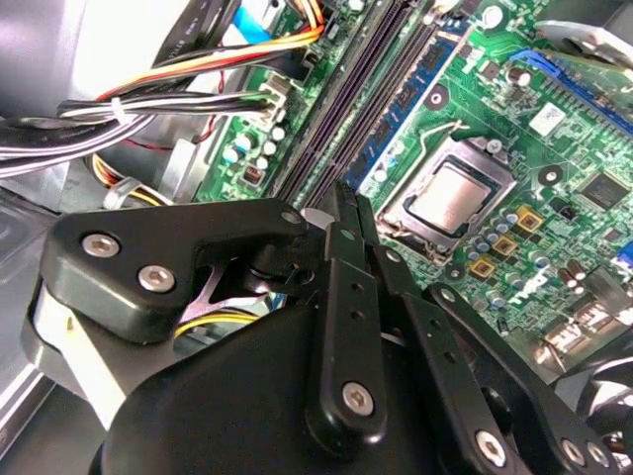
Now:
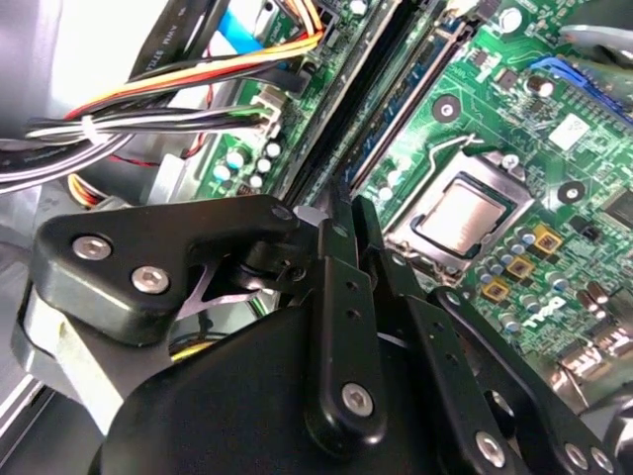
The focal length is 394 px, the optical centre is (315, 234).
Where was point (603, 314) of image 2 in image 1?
[582, 290]
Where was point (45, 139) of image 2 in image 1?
[77, 118]
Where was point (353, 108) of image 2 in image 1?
[351, 96]
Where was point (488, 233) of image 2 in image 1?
[474, 213]
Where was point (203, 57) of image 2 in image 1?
[218, 47]
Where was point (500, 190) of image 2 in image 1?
[486, 173]
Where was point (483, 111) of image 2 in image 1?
[469, 99]
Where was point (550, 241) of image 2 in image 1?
[531, 221]
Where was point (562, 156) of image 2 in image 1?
[541, 142]
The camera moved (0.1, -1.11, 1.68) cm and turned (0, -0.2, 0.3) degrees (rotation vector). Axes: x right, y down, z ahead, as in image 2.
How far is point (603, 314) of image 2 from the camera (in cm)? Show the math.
In image 1: (582, 290)
Lens distortion: small
Corrected for the turn = (582, 290) rotated by (0, 0.2, -0.3) degrees = (584, 289)
Shift in y = 289 - 314 = -25 px
Pixels from centre = 289 - 234 = 55 px
Depth = (focal length * move down - pixels from centre * move ahead) / shift = (394 * (-1.11) - 55 * 1.68) / (-25) = (-437.34 - 92.4) / (-25) = -529.74 / (-25) = 21.2 cm
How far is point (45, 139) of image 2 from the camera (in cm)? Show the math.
In image 1: (77, 118)
Lens distortion: small
Corrected for the turn = (77, 118) rotated by (0, 0.2, -0.3) degrees = (78, 119)
Shift in x = 78 - 45 = 33 px
Pixels from centre = 78 - 315 = -237 px
Depth = (focal length * move right - pixels from centre * move ahead) / shift = (394 * 0.1 - (-237) * 1.68) / 33 = (39.4 - (-398.16)) / 33 = 437.56 / 33 = 13.3 cm
